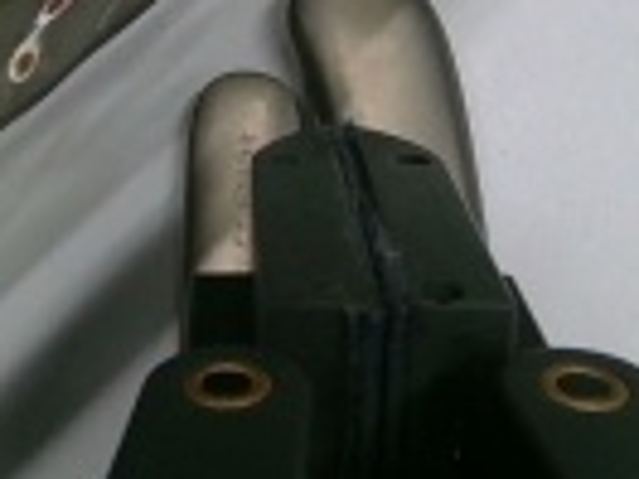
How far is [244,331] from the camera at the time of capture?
3.24 inches

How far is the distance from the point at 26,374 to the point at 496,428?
0.06 m

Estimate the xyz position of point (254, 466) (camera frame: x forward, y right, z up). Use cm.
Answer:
(6.1, -0.4, -1.3)

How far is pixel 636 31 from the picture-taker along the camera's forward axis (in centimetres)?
13.6

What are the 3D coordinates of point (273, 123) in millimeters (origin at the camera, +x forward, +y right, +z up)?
(112, -5, 13)

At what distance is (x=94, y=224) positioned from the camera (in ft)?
0.39

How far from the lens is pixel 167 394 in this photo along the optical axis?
2.63 inches

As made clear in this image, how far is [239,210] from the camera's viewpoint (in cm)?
10.6

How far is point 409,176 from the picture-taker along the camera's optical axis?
0.09m

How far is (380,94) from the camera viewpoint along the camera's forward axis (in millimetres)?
110

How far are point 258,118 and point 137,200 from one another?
0.02m

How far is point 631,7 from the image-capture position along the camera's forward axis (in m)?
0.14

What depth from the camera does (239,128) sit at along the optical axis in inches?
4.53

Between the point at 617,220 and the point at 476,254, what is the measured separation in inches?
2.01

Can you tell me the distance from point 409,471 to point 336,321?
0.040 feet

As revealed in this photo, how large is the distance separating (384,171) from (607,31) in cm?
5.8

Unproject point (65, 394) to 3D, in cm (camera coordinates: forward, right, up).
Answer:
(11.2, -2.7, -1.6)
